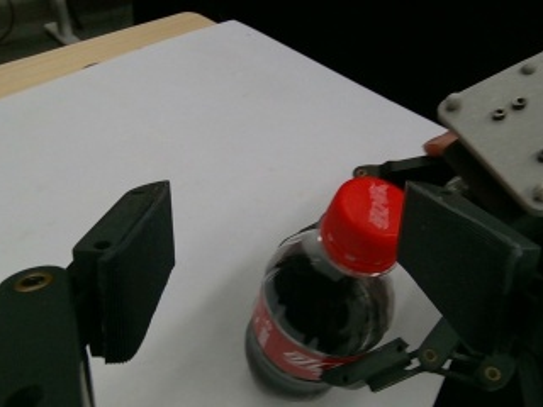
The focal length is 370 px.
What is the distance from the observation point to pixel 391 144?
1.503 ft

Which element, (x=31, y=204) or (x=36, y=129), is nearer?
(x=31, y=204)

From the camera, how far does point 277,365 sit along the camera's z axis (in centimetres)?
17.6

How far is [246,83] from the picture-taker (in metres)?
0.488

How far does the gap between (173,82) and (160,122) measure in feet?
0.274

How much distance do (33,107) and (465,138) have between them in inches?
16.46

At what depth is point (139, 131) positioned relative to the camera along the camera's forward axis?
15.41 inches

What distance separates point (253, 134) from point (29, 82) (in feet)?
0.923

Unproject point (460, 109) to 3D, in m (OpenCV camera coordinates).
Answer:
(0.070, -0.035, 0.137)

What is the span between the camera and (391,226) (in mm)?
124

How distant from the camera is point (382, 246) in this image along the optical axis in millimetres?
122

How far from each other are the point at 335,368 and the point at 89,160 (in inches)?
11.85

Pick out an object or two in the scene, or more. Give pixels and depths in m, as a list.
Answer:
- cap (362, 224): 0.122 m

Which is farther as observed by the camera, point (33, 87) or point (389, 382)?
point (33, 87)

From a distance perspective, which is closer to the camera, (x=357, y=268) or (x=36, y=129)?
(x=357, y=268)

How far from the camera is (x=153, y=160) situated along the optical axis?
0.367 metres

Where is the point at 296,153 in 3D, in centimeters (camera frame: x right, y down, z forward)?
(2.7, -5.6, 41.4)

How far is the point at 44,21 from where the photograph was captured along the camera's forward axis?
60.69 inches
